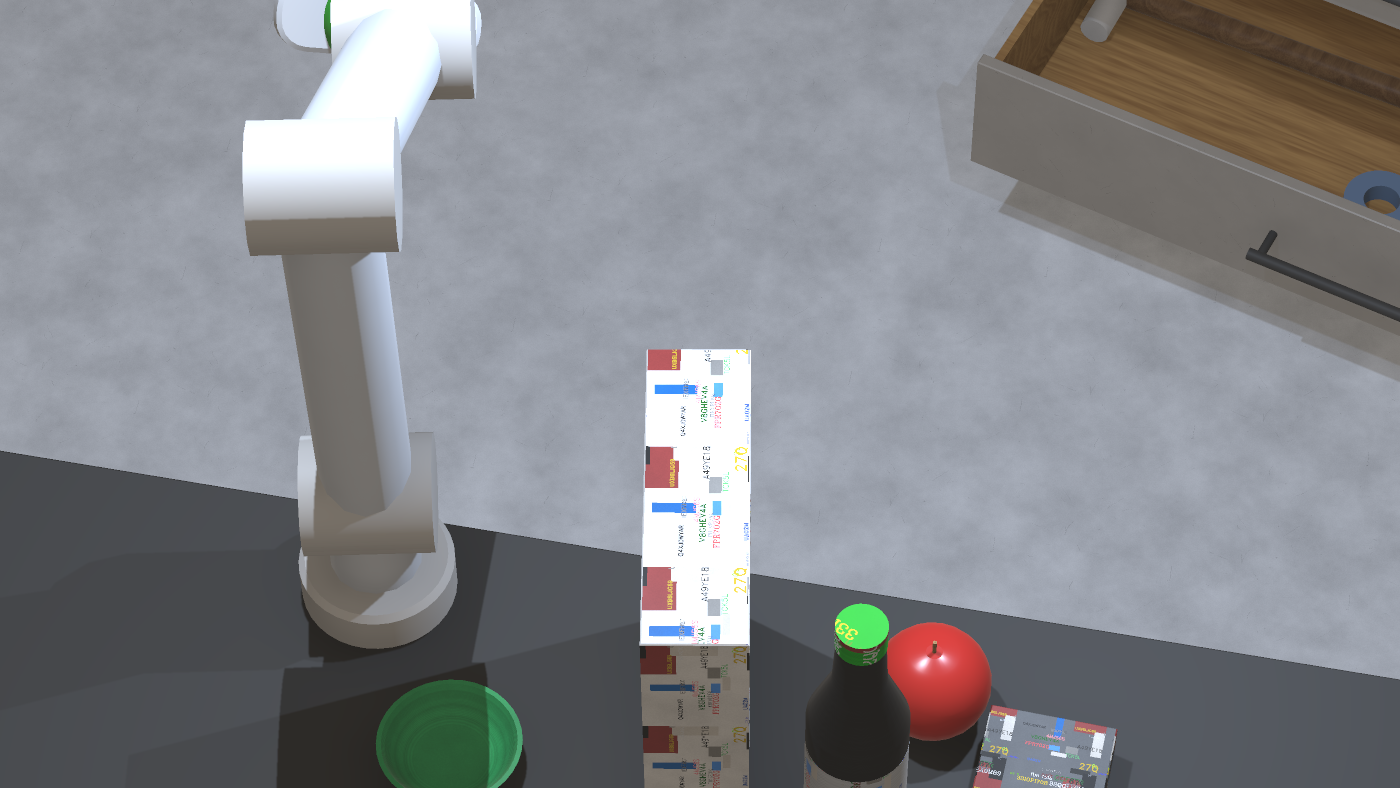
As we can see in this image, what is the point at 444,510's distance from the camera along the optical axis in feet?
12.10

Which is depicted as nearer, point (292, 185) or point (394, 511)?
point (292, 185)

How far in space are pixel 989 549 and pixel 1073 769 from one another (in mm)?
1165

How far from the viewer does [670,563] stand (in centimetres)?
228.9

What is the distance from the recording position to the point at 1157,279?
3.83 metres

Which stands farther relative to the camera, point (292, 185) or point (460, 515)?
point (460, 515)

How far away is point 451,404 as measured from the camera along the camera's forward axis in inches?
147.87

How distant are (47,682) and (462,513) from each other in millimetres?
1130

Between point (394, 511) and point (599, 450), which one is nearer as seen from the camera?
point (394, 511)

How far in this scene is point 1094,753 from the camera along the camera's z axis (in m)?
2.50

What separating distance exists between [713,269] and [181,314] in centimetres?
48.7

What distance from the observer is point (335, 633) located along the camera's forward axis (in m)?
2.58

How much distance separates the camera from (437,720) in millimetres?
2549

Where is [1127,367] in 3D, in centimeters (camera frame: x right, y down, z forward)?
(38.4, -2.4, 377.5)

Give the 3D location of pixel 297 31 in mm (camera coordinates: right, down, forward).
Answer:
(-245, -221, 2557)

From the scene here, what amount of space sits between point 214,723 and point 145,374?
1.26 metres

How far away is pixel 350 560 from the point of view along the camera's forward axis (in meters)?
2.55

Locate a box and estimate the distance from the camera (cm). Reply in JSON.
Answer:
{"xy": [696, 569], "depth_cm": 228.7}
